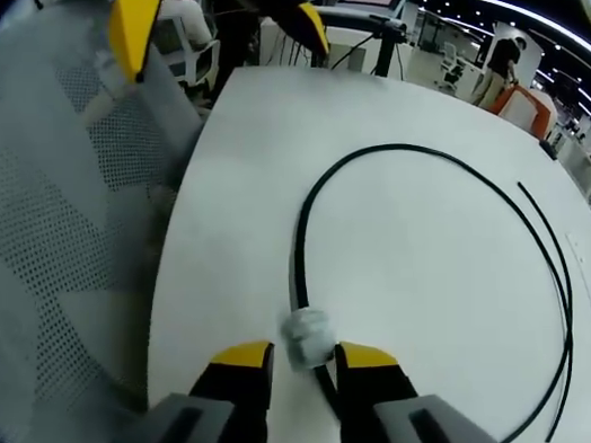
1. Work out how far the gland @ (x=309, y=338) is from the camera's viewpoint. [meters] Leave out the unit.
0.109
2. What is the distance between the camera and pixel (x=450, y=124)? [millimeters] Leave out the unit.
331
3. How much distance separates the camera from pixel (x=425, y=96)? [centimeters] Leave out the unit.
41.1
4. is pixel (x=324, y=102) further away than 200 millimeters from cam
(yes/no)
Yes
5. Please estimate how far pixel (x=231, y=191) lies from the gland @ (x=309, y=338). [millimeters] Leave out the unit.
130
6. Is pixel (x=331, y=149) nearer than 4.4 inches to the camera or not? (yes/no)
No
